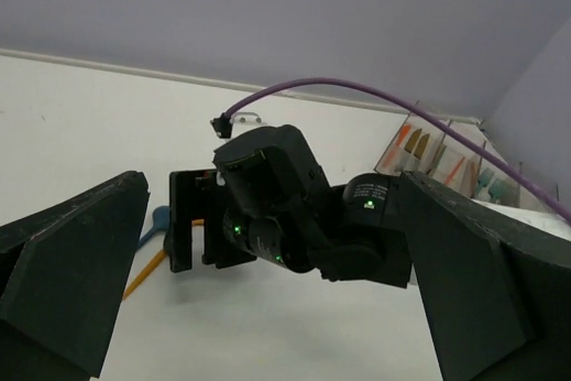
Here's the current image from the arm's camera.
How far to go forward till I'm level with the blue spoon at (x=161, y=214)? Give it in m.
0.175
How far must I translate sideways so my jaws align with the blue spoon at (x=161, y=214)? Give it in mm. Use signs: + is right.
-150
